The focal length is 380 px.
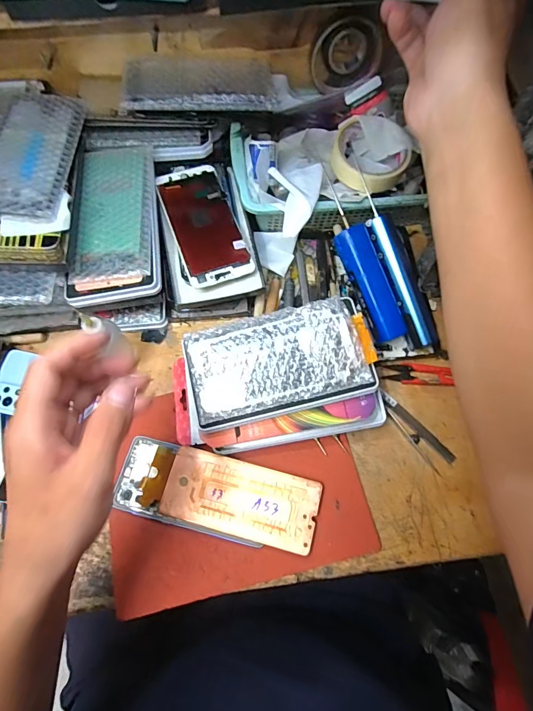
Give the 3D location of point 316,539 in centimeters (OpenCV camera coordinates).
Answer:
(4.9, 17.9, 37.0)

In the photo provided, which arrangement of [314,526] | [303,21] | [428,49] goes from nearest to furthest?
[428,49] → [314,526] → [303,21]

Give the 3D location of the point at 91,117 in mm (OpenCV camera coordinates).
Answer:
(-197, -267, 428)

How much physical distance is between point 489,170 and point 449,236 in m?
0.04

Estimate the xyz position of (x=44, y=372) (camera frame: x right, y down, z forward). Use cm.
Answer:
(-13.7, 1.1, 23.5)

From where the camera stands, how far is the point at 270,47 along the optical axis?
0.44 m

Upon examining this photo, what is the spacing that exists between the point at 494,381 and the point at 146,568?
0.34 metres

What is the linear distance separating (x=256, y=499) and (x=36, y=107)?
0.47m

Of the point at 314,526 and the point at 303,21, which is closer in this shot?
the point at 314,526

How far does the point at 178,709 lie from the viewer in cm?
32.5

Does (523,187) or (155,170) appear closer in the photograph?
(523,187)

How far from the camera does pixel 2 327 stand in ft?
1.43

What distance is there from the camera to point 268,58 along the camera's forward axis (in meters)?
0.45

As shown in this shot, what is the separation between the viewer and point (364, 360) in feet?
1.20

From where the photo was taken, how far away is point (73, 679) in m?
0.45

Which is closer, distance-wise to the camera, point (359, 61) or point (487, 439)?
point (487, 439)

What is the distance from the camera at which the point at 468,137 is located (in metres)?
0.25

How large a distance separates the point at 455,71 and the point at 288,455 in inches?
13.46

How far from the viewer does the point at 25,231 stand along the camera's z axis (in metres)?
0.37

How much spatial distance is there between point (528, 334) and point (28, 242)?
17.06 inches

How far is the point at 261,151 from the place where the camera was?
1.390 feet

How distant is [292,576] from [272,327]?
0.24 metres

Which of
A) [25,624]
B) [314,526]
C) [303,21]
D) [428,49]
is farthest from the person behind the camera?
[303,21]
